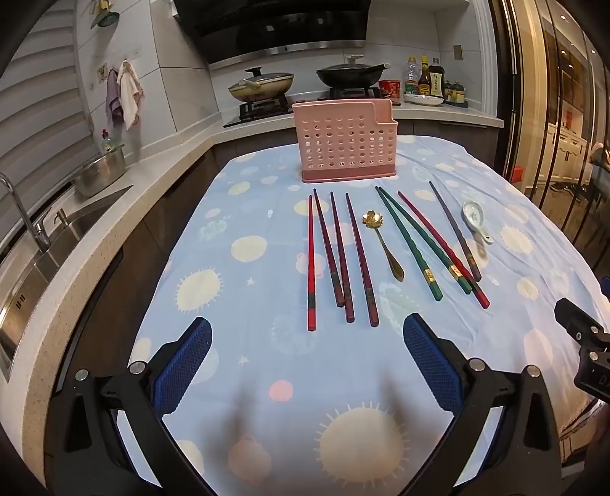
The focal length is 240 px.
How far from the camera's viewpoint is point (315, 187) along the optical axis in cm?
41.4

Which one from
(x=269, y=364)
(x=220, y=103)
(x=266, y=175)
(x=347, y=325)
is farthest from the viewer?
(x=220, y=103)

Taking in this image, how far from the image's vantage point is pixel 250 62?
1.011 m

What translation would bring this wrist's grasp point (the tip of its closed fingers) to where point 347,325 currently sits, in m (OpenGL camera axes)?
(0.038, -0.036, -0.072)

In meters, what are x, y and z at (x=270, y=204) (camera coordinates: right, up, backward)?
(-0.059, 0.073, -0.385)

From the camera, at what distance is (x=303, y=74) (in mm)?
1083

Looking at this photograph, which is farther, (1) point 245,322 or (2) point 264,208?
(2) point 264,208

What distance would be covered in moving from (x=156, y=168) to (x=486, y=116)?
133.2cm

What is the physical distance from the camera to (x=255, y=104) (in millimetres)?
967

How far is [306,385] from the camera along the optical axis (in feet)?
0.537

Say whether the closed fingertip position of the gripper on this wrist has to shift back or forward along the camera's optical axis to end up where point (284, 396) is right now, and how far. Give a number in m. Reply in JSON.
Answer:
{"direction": "forward", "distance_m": 0.028}

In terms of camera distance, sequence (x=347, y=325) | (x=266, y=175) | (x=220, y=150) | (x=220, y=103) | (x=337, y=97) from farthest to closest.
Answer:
(x=220, y=103) → (x=337, y=97) → (x=220, y=150) → (x=266, y=175) → (x=347, y=325)

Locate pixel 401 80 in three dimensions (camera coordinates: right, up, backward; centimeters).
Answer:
(58.5, 102.2, -108.1)

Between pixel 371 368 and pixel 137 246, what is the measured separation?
467mm

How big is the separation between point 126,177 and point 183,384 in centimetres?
85.5

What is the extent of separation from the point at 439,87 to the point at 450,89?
0.088 metres

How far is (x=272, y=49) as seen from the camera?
928 mm

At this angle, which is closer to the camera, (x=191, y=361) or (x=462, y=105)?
(x=191, y=361)

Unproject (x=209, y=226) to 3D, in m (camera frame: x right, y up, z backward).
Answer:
(-0.158, 0.036, -0.362)

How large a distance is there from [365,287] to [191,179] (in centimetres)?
62.9

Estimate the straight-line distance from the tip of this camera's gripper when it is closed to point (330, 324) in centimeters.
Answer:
8.7

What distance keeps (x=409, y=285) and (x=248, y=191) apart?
1.105 feet

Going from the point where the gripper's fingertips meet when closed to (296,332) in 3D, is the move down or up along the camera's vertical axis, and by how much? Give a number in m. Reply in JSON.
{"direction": "down", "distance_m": 0.042}

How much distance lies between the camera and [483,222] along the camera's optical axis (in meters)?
0.280

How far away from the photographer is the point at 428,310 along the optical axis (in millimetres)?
198

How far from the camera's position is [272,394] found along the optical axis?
160 mm

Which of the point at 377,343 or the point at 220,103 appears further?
the point at 220,103
